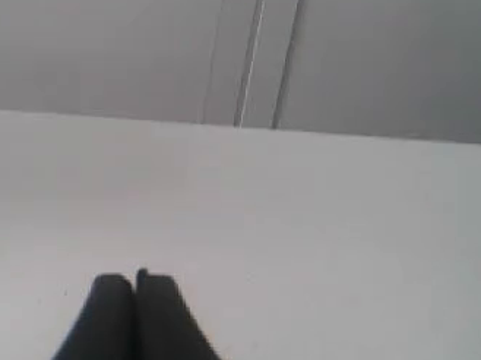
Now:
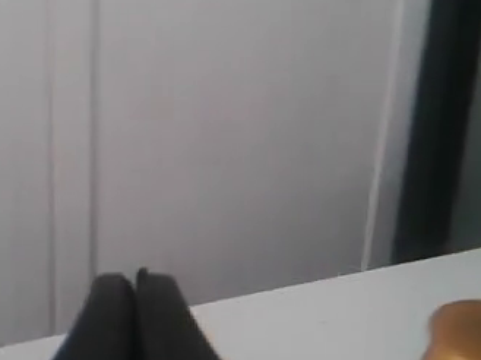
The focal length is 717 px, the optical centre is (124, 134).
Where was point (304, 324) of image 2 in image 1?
out of view
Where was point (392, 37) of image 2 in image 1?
out of view
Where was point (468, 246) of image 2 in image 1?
out of view
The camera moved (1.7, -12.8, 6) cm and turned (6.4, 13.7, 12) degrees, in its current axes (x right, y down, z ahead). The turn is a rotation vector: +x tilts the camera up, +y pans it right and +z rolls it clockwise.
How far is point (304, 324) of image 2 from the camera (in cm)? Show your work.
Same point in image 1: out of view, so can't triangulate
Depth ≈ 72.6 cm
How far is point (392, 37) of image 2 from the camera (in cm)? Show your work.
Same point in image 1: out of view, so can't triangulate
Depth ≈ 118.5 cm
